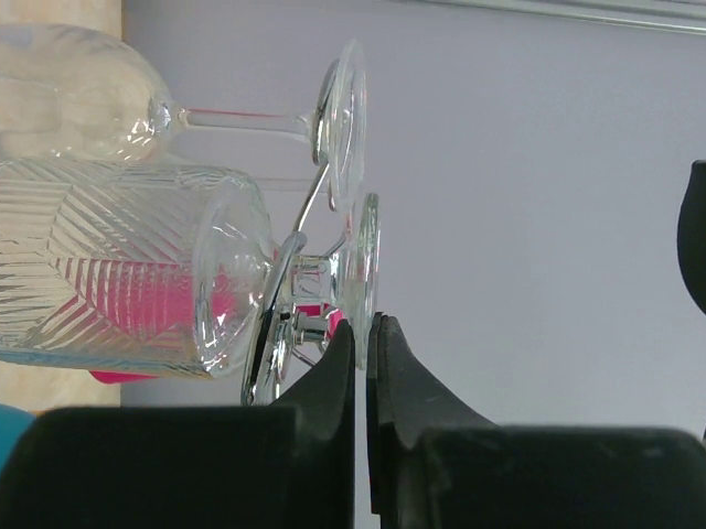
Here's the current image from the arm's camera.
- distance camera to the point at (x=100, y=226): 124 mm.
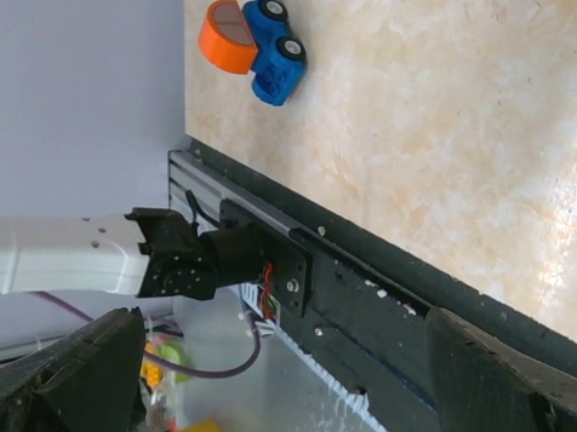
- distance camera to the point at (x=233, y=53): 471 mm.
